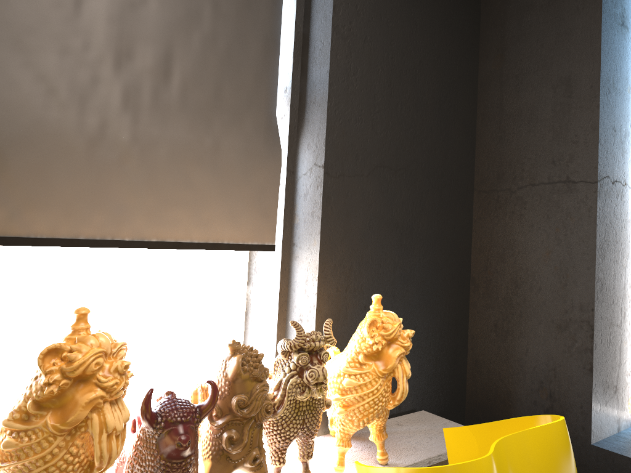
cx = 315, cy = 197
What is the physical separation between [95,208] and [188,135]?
47 cm

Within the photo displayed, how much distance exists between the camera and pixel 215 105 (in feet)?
7.61

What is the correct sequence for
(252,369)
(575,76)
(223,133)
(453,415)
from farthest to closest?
(453,415) → (575,76) → (223,133) → (252,369)

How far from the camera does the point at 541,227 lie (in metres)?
2.76

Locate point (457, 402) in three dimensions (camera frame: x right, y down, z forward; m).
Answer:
(0.78, 1.12, 2.98)

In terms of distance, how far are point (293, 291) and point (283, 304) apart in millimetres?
82

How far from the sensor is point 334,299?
244 cm

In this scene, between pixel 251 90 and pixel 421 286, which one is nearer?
pixel 251 90

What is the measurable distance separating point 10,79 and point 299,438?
156 cm

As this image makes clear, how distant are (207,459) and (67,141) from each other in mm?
1171

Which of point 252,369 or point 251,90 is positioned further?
point 251,90

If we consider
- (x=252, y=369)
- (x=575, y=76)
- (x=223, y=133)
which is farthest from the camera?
(x=575, y=76)

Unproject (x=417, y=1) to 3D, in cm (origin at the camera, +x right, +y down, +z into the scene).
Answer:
(53, -101, 281)

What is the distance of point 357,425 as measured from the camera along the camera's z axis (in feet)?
6.41

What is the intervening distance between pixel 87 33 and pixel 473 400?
261 centimetres

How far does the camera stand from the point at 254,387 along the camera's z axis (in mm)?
1640

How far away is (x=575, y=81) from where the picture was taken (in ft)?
8.81

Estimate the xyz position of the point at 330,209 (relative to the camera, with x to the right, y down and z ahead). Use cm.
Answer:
(7, 5, 243)

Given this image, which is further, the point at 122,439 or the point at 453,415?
the point at 453,415

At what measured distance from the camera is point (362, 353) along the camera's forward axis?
6.39ft

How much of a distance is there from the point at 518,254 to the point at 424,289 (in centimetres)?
53

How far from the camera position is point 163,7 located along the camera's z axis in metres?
2.18

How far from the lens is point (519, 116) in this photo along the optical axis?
291 centimetres
